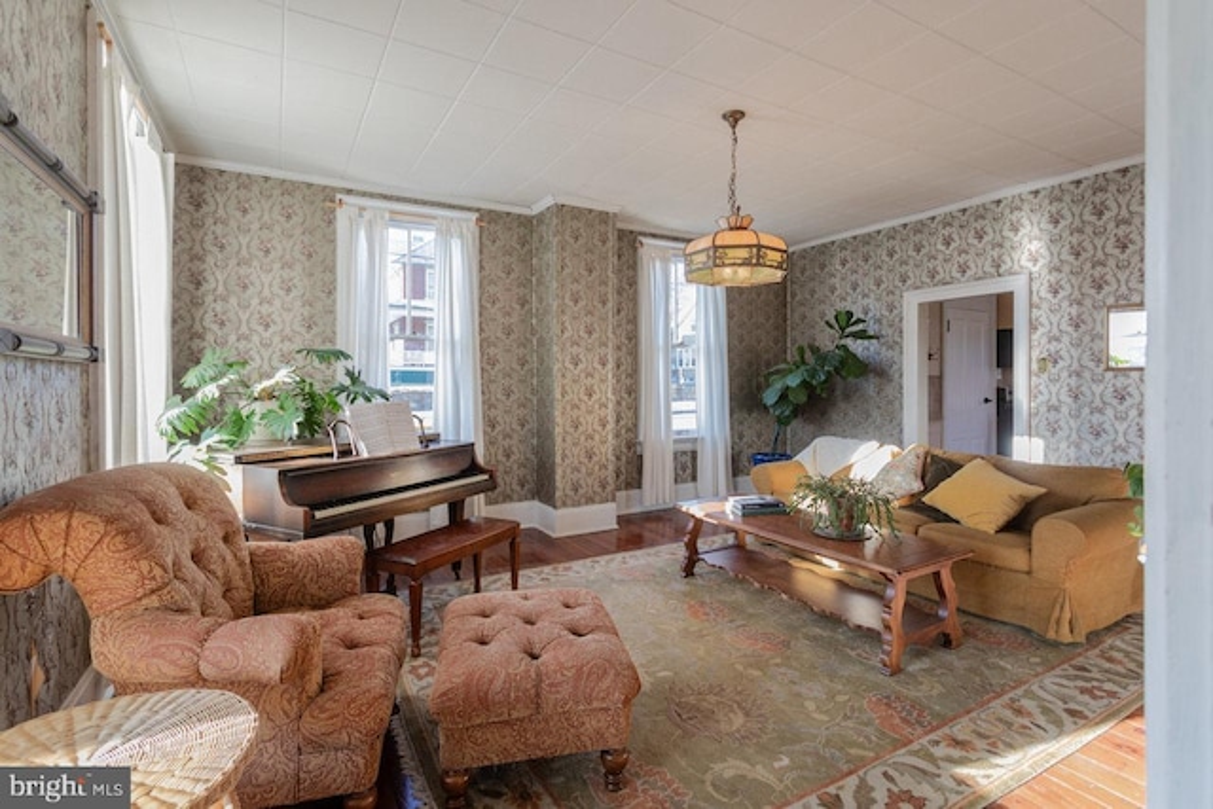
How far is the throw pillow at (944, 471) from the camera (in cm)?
376.2
